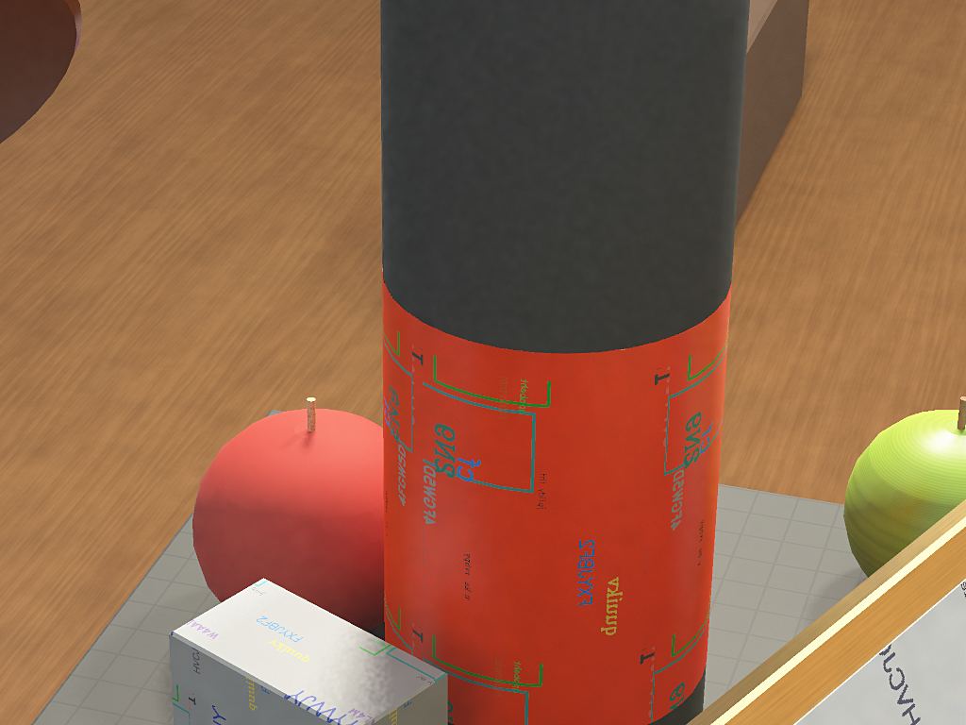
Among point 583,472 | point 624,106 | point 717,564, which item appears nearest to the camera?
point 624,106

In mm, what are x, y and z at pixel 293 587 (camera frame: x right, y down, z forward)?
(-54, 64, 732)

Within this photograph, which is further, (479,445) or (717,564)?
(717,564)

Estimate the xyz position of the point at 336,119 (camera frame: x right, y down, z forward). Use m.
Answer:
(-0.172, -0.284, 2.992)

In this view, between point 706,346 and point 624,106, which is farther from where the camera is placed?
point 706,346

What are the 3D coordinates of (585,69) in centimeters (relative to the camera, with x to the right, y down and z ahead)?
(2.3, -6.6, 57.2)

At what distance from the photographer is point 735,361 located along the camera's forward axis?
2.489m

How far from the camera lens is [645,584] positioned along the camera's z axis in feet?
2.120

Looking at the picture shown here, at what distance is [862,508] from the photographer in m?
0.768

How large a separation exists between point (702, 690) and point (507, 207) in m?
0.171

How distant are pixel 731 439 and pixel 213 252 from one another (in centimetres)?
63.4

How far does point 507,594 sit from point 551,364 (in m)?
0.067

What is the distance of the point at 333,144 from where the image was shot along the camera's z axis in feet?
9.607

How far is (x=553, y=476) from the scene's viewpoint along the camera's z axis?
24.52 inches

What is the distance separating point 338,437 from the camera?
2.447 feet

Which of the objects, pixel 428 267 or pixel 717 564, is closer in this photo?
pixel 428 267

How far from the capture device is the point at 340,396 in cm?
242.0

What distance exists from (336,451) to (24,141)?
7.403 feet

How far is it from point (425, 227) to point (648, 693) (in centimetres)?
14.3

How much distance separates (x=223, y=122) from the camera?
2.981 meters

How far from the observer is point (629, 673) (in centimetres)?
65.7

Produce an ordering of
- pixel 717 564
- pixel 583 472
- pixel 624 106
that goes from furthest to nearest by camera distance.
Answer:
pixel 717 564, pixel 583 472, pixel 624 106

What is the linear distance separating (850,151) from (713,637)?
2.208 metres
